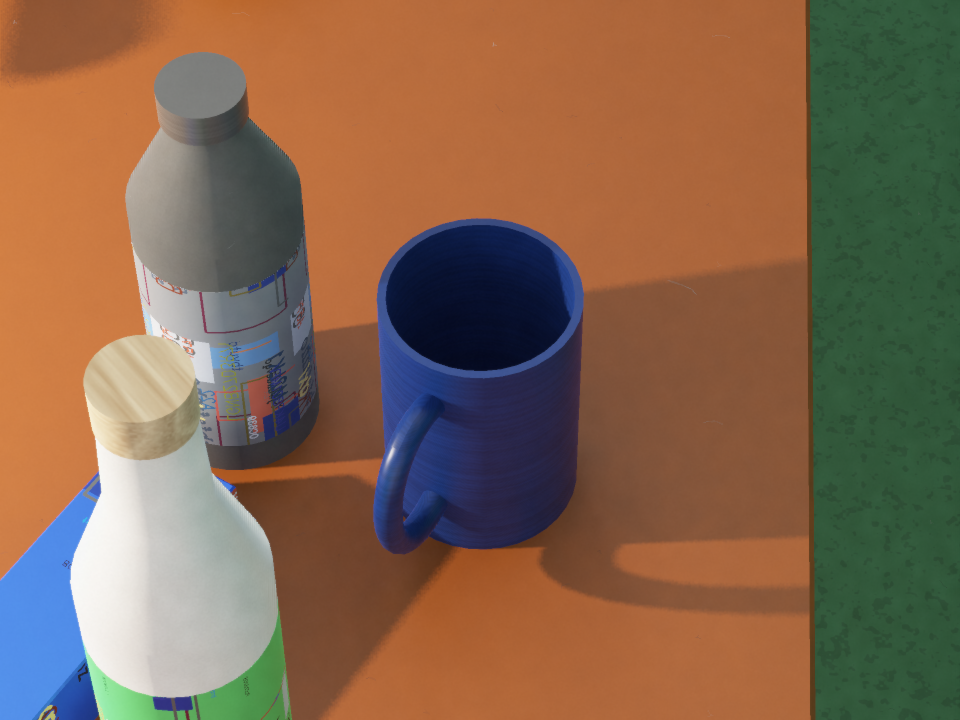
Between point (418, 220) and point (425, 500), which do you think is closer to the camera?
point (425, 500)

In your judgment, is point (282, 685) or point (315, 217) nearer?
point (282, 685)

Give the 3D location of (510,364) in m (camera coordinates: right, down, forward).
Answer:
(0.011, 0.002, 0.988)

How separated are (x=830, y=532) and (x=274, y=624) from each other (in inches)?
45.29

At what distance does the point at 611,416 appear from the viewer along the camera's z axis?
100.4cm

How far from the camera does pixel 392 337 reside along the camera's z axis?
899mm

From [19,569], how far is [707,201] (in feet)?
1.051

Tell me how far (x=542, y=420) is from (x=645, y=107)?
0.226m

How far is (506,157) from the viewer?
3.559 feet

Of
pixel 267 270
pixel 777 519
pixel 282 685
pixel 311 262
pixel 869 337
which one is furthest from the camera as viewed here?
pixel 869 337

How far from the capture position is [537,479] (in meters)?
0.944

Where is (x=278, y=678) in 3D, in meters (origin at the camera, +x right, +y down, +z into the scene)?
(-0.062, 0.098, 0.830)

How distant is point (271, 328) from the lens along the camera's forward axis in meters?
0.933

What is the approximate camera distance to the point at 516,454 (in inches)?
36.42

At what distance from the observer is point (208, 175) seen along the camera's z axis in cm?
88.2

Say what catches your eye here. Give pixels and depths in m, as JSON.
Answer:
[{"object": "mug", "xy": [477, 421], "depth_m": 0.907}]

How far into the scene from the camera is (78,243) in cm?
105.7

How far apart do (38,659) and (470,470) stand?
0.525 feet
